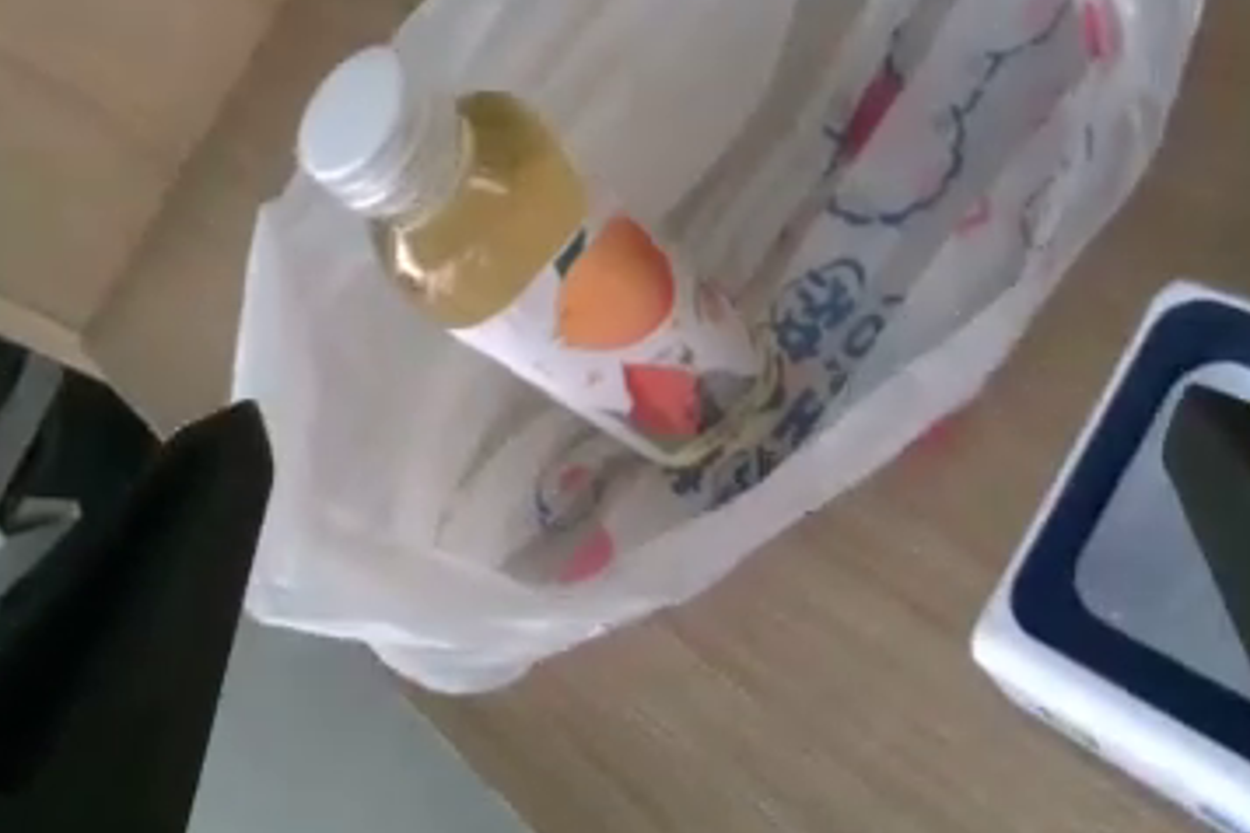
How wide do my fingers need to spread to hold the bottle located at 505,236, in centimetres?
Close to 5.5 centimetres.
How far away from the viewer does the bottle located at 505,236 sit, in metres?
The bottle located at 505,236 sits about 0.301 metres away.
